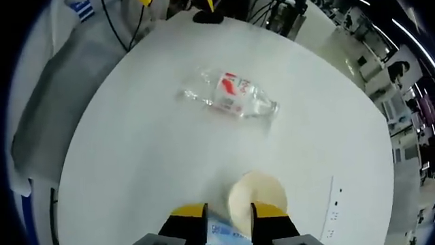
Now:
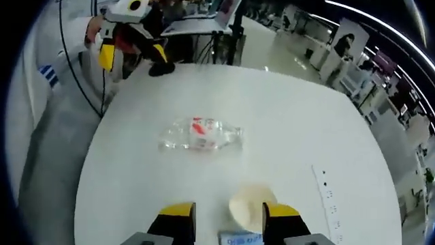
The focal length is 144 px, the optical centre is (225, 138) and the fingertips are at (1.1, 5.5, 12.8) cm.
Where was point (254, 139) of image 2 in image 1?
[284, 122]
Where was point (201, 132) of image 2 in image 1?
[231, 92]
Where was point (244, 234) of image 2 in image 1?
[230, 226]
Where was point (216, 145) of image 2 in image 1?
[242, 112]
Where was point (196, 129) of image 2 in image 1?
[225, 86]
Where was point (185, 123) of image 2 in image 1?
[215, 75]
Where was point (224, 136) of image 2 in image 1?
[255, 105]
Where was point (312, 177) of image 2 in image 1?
[327, 190]
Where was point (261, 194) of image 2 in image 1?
[270, 188]
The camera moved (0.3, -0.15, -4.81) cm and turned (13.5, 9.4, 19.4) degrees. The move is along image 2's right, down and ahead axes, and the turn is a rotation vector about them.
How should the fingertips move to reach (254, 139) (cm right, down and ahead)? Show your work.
In image 1: (284, 122)
Lens distortion: small
With the camera's turn undone = (284, 122) rotated by (-13.5, -9.4, -19.4) degrees = (255, 142)
Shift in y = 142 - 139 = 3 px, too small to triangulate
Depth ≈ 33.7 cm
Right of the camera = (x - centre x) * depth / focal length = (254 - 225) * 33.7 / 144 = 6.8 cm
Down from the camera = (y - centre y) * depth / focal length = (139 - 138) * 33.7 / 144 = 0.2 cm
From the fingertips = (right, down, depth) - fingertips = (6.8, 0.2, 33.7) - (1.1, 5.5, 12.8) = (5.7, -5.3, 20.9) cm
Between the fingers? no
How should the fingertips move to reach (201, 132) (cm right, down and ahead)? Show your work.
In image 1: (231, 92)
Lens distortion: small
With the camera's turn undone = (231, 92) rotated by (-13.5, -9.4, -19.4) degrees = (198, 131)
Shift in x = 198 - 201 = -3 px, too small to triangulate
Depth ≈ 26.0 cm
Right of the camera = (x - centre x) * depth / focal length = (201 - 225) * 26.0 / 144 = -4.3 cm
Down from the camera = (y - centre y) * depth / focal length = (132 - 138) * 26.0 / 144 = -1.1 cm
From the fingertips = (right, down, depth) - fingertips = (-4.3, -1.1, 26.0) - (1.1, 5.5, 12.8) = (-5.4, -6.6, 13.2) cm
Between the fingers? no
